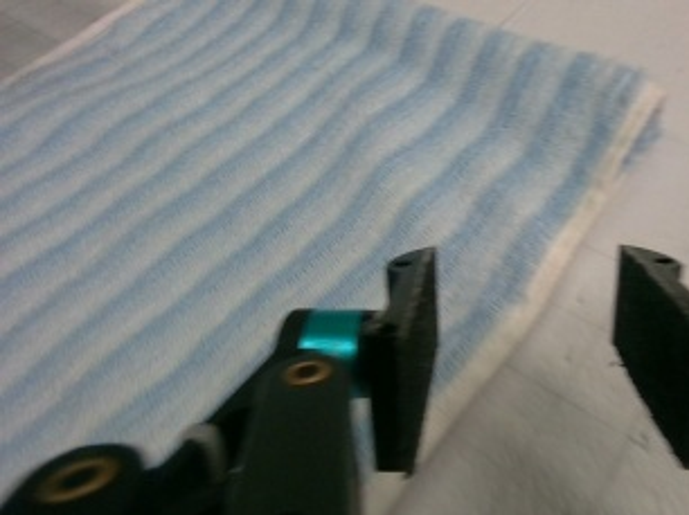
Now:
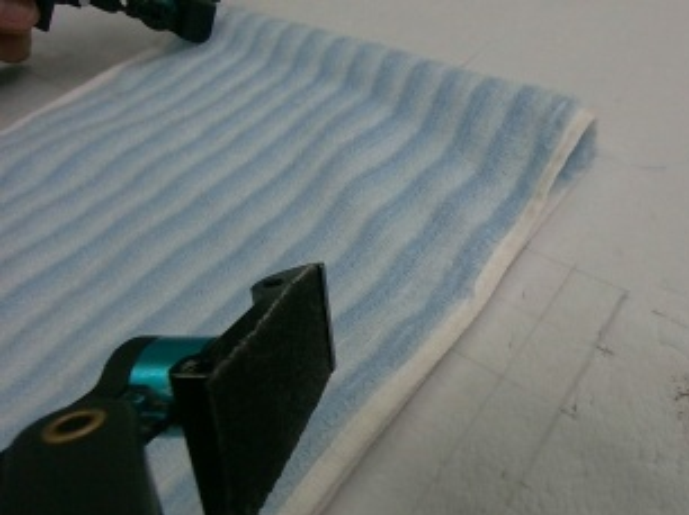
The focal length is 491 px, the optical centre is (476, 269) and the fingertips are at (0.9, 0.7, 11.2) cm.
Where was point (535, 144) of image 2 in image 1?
[594, 123]
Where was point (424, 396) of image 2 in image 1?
[475, 418]
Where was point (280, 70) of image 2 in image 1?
[295, 26]
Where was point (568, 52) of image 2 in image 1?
[624, 14]
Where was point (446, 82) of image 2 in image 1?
[488, 45]
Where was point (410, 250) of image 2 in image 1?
[452, 245]
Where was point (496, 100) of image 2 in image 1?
[547, 68]
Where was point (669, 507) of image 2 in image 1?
out of view
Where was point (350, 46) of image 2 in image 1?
[374, 0]
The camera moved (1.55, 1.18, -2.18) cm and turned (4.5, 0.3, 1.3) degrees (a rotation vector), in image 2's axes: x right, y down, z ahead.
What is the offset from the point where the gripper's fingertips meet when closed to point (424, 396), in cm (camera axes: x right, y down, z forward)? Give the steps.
In image 1: (475, 418)
Lens distortion: small
With the camera's turn undone = (475, 418) rotated by (-4.5, -0.3, -1.3) degrees = (476, 461)
Shift in y = 461 - 396 = 65 px
Pixels from centre = 461 - 269 = 192 px
Depth = (focal length × move down - pixels from centre × move ahead) / shift = (491 × 1.18 - 192 × (-2.18)) / 65 = (579.38 - (-418.56)) / 65 = 997.94 / 65 = 15.4 cm
Right of the camera = (x - centre x) × depth / focal length = (424 - 476) × 15.4 / 491 = -1.6 cm
Down from the camera = (y - centre y) × depth / focal length = (396 - 269) × 15.4 / 491 = 4.0 cm
From the fingertips = (right, down, depth) - fingertips = (-1.6, 4.0, 15.4) - (0.9, 0.7, 11.2) = (-2.5, 3.3, 4.2) cm
Between the fingers? no
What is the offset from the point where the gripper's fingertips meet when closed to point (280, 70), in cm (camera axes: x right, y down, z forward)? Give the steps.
In image 1: (295, 26)
Lens distortion: small
With the camera's turn undone = (295, 26) rotated by (-4.5, -0.3, -1.3) degrees = (293, 76)
Shift in x = 293 - 280 = 13 px
Pixels from centre = 293 - 476 = -183 px
Depth = (focal length × move right - pixels from centre × move ahead) / shift = (491 × 1.55 - (-183) × (-2.18)) / 13 = (761.05 - 398.94) / 13 = 362.11 / 13 = 27.9 cm
Right of the camera = (x - centre x) × depth / focal length = (280 - 476) × 27.9 / 491 = -11.1 cm
Down from the camera = (y - centre y) × depth / focal length = (70 - 269) × 27.9 / 491 = -11.3 cm
From the fingertips = (right, down, depth) - fingertips = (-11.1, -11.3, 27.9) - (0.9, 0.7, 11.2) = (-12.0, -12.0, 16.7) cm
Between the fingers? no
